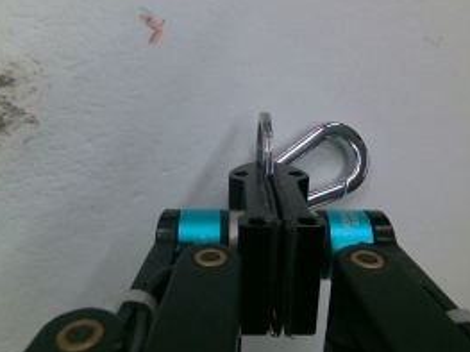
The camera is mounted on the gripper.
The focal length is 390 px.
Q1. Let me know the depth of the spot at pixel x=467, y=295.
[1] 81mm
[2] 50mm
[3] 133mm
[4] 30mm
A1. 3

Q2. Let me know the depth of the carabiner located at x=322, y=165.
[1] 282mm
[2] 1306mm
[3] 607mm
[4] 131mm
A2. 4

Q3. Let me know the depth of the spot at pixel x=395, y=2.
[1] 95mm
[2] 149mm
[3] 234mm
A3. 2

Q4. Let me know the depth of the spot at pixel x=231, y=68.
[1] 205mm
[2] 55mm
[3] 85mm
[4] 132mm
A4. 4

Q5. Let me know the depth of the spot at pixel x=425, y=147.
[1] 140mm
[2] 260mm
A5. 1

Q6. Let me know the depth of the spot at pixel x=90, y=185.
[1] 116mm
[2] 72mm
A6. 1

